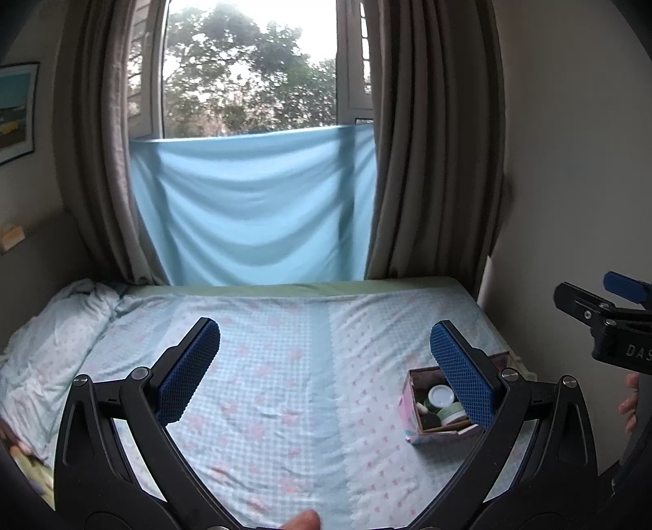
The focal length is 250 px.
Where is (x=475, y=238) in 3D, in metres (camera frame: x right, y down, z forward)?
(0.659, -0.055, 0.970)

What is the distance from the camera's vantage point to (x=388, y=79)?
0.725 m

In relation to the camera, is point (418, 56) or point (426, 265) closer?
point (418, 56)

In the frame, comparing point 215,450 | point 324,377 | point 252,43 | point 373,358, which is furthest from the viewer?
point 252,43

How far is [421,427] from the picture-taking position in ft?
1.308

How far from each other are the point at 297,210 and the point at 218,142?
485mm

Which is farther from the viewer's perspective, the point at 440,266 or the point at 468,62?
the point at 440,266

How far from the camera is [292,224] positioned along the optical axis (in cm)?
115.9

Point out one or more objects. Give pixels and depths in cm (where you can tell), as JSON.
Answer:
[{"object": "bed", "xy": [285, 367], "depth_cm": 66.9}, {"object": "window", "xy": [249, 69]}]

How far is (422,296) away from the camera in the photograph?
3.019 ft

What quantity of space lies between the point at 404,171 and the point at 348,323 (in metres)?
0.587

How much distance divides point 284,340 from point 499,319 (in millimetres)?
926

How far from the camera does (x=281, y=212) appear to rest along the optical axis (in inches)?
44.48

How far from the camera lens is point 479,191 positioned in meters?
0.889

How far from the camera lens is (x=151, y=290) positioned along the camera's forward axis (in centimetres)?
96.4

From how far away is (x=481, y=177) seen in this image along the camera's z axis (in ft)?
2.834

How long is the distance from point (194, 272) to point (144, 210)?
17.18 inches

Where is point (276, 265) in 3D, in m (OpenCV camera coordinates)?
(-0.250, 0.072, 1.240)
